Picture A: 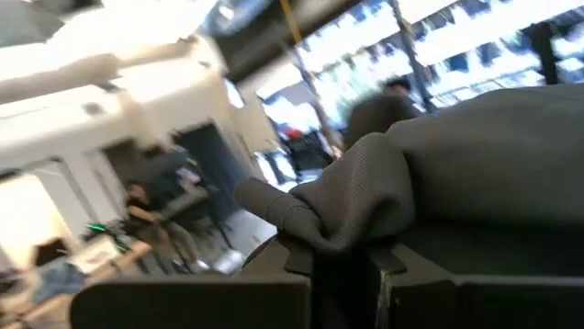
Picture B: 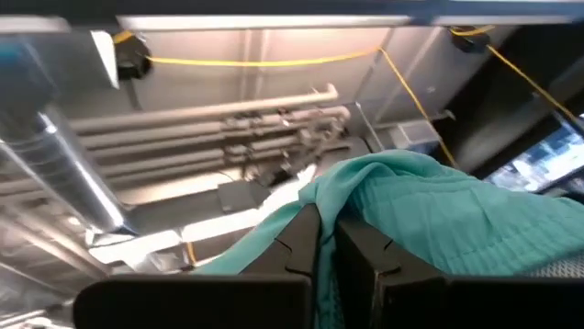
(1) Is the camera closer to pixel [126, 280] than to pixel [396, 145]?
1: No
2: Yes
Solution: 2
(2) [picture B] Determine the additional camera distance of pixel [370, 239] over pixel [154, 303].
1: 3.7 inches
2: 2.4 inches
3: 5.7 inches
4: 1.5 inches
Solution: 4
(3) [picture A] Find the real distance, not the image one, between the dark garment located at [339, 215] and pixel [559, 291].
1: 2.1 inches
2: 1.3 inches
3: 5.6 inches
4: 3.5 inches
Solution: 1
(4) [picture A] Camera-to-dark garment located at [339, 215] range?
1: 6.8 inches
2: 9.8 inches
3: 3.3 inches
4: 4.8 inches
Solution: 3
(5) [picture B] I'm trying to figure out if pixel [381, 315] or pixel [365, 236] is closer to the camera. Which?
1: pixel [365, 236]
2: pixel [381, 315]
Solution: 2
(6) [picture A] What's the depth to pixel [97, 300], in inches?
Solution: 1.4 inches
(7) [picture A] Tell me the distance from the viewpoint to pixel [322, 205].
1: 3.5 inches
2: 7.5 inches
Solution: 1
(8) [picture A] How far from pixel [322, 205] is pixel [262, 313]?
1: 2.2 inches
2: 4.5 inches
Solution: 1
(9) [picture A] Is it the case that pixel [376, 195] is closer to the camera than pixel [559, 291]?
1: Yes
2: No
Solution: 2
